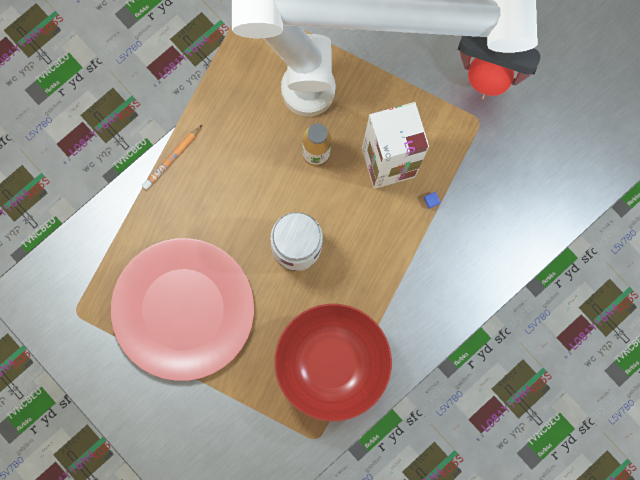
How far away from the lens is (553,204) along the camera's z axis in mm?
2152

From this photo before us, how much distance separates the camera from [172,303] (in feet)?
6.919

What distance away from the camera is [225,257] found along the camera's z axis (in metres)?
2.113

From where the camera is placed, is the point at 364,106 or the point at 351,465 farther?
the point at 351,465

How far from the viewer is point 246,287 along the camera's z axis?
6.909 ft

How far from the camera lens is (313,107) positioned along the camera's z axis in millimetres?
2133

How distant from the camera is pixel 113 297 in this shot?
2.098 m

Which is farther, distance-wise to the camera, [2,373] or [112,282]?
[2,373]

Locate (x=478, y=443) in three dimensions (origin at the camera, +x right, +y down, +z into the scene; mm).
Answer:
(329, 423, 2739)

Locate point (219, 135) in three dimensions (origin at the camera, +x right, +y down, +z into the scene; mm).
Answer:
(-165, -171, 2158)

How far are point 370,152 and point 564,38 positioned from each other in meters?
0.410

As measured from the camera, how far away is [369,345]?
2089 millimetres

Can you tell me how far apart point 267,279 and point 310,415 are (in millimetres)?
238

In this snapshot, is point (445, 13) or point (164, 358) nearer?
point (445, 13)

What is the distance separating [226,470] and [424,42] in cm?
77.0

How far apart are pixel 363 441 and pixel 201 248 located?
2.595 ft

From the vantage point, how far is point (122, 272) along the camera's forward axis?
2.105 m
